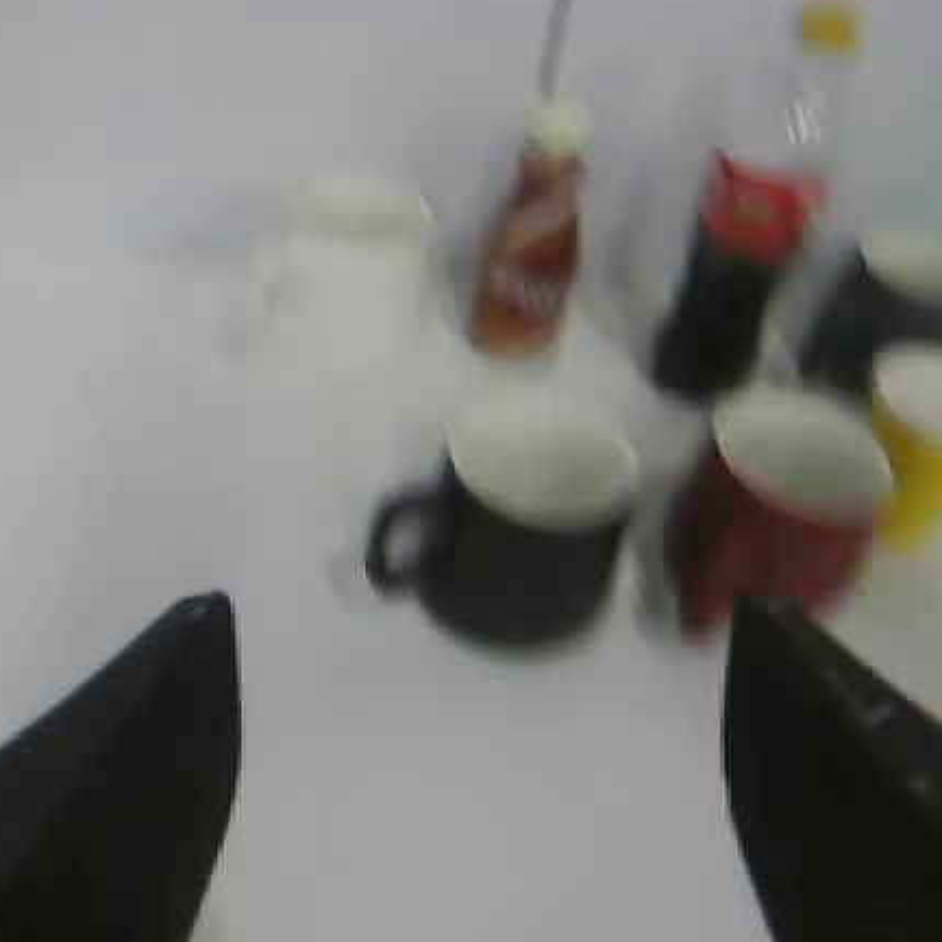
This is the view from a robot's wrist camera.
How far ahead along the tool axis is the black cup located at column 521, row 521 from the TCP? 26.0 centimetres
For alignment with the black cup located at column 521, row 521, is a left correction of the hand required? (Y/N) N
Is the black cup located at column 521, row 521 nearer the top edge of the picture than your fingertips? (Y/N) Y
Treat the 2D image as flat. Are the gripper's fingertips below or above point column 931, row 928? above
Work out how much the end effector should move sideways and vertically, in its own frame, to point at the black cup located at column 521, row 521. right by 2.1 centimetres, down by 11.7 centimetres
